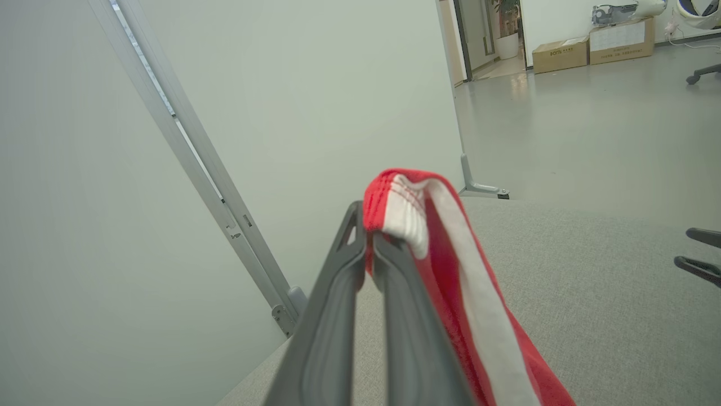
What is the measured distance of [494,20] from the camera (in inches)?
166.91

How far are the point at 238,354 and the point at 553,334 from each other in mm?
711

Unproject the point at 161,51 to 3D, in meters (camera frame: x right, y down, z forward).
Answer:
(-0.397, -0.287, 0.537)

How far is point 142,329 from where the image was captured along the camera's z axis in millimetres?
560

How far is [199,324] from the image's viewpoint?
0.64 m

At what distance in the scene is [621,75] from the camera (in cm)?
235.5

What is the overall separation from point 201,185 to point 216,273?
212mm

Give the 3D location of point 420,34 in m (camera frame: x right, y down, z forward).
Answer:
(0.226, -0.591, 1.007)

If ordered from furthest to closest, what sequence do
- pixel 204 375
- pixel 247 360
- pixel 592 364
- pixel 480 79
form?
pixel 480 79 > pixel 247 360 > pixel 204 375 > pixel 592 364

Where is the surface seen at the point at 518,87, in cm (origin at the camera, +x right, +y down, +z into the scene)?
(183.4, -122.4, 312.7)

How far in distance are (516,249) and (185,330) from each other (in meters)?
0.72

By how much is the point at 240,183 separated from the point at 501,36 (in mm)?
5184

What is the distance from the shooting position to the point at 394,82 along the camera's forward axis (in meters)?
0.96

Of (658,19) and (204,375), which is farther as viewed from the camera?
(658,19)

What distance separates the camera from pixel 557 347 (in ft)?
1.05

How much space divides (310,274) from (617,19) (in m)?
3.79

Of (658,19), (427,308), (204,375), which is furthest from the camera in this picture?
(658,19)

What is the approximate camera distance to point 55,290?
46.5cm

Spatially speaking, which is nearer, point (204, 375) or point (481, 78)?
point (204, 375)

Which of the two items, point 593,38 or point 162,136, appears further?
point 593,38

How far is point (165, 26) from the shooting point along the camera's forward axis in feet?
1.77

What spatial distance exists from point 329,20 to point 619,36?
130.21 inches

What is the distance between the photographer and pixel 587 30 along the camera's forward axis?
2.93m
